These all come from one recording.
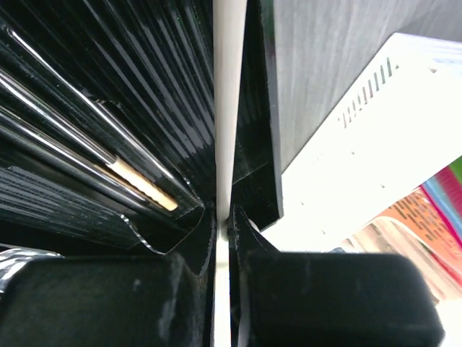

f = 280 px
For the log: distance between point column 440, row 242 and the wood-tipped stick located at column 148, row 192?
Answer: about 13.3in
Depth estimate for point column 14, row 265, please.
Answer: about 5.7in
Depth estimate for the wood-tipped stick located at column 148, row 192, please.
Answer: about 6.6in
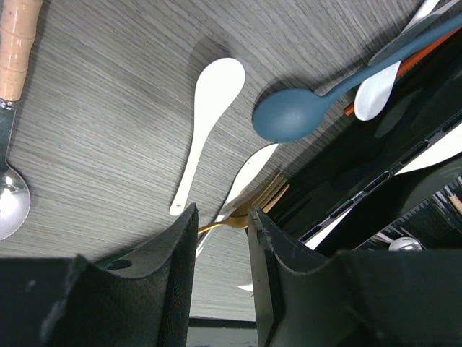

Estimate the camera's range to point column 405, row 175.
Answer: about 9.1in
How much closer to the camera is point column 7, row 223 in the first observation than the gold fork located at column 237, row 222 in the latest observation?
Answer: 3.6in
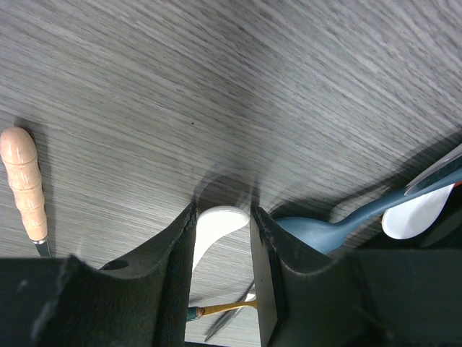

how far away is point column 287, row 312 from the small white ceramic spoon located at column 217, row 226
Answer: about 3.6in
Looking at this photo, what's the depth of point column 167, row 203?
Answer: about 5.8in
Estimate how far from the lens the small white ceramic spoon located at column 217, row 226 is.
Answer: about 6.0in
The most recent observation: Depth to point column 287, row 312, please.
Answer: about 2.5in
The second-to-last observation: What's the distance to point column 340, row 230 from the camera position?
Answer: about 10.0in
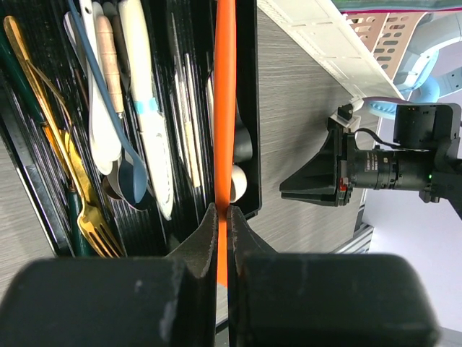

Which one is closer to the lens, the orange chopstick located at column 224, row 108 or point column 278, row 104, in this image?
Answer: the orange chopstick located at column 224, row 108
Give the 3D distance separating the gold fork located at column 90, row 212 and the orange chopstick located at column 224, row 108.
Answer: about 8.2in
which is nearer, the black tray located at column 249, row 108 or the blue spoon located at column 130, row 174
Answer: the blue spoon
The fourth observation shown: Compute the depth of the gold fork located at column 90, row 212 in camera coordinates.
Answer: about 10.2in
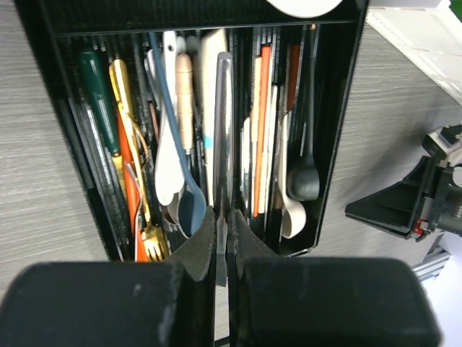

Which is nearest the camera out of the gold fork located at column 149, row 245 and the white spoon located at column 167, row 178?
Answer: the white spoon
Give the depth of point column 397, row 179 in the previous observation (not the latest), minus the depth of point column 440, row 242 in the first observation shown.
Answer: 2.2in
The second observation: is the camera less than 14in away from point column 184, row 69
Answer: yes
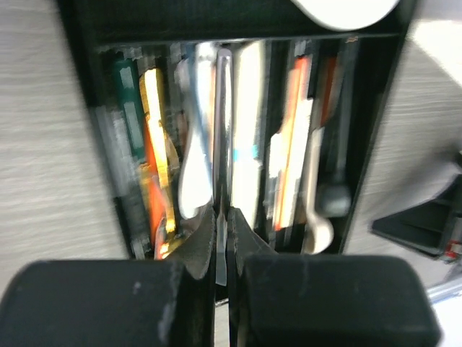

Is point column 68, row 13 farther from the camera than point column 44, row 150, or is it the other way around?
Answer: point column 44, row 150
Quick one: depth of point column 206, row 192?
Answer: about 9.3in
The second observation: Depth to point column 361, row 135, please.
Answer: about 7.7in
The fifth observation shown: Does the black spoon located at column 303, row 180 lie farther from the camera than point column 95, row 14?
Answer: yes
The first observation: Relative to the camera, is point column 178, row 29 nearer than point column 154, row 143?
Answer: yes
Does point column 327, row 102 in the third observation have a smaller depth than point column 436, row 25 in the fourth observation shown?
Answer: yes
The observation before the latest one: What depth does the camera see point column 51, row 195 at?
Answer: about 9.5in
